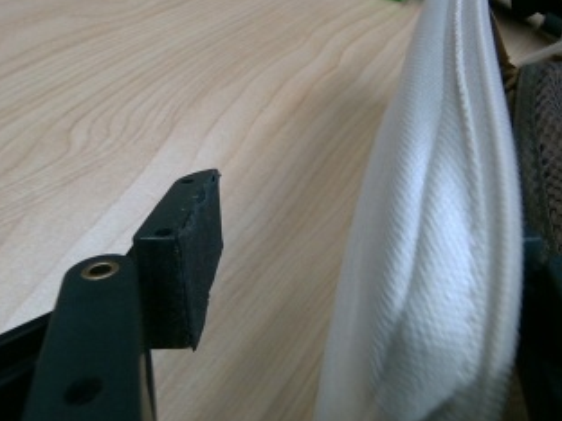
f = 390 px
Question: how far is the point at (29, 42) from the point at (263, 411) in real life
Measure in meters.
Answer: 0.209m

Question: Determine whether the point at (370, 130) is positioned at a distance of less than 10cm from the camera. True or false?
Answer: false

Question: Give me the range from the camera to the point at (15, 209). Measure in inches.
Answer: 5.8in

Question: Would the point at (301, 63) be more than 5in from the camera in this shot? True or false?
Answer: true

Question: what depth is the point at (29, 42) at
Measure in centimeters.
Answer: 20.2cm

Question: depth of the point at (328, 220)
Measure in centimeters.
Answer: 17.9cm

